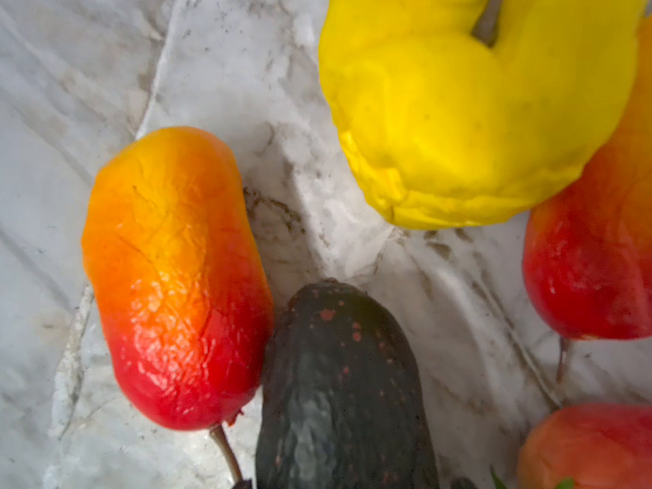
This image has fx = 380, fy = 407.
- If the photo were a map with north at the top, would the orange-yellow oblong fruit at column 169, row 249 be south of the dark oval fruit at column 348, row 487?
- No.
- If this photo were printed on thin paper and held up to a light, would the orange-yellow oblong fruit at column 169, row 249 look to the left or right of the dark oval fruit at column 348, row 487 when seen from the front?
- Left.
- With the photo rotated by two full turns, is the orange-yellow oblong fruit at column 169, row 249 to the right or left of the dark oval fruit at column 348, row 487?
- Left.
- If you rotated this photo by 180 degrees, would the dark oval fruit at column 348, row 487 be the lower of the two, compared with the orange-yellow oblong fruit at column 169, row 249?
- No.
